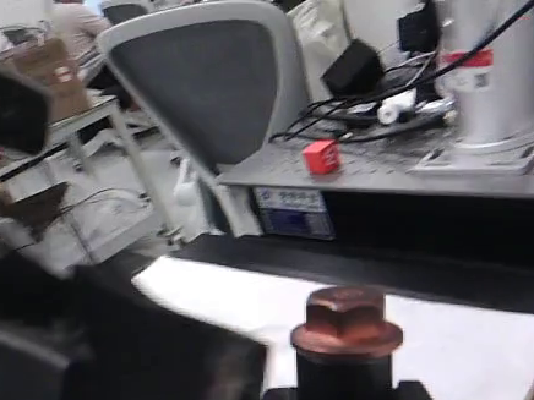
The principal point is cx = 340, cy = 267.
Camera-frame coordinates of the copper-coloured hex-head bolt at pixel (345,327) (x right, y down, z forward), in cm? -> (0.0, 1.0, 10.5)
